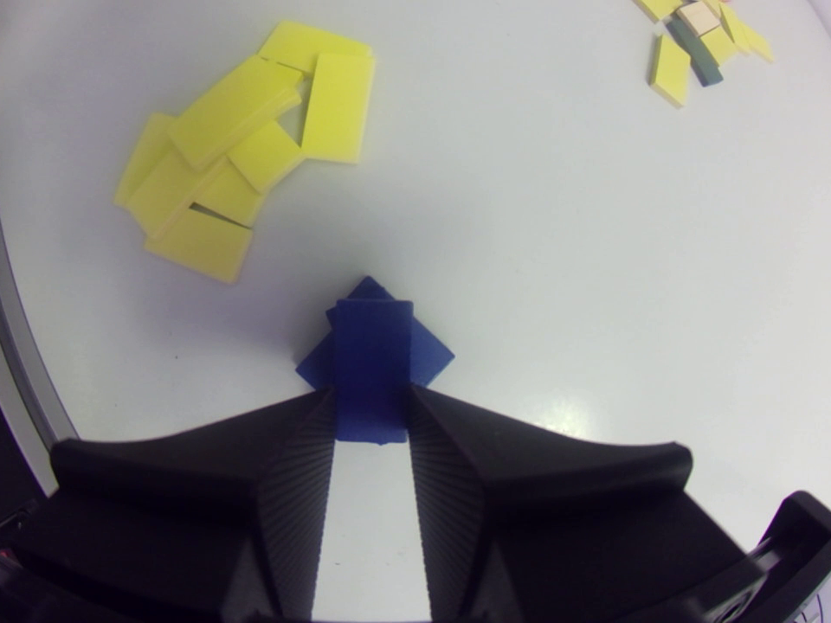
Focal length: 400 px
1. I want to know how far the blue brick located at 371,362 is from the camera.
~0.131m.
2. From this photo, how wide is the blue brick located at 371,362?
~0.025m.
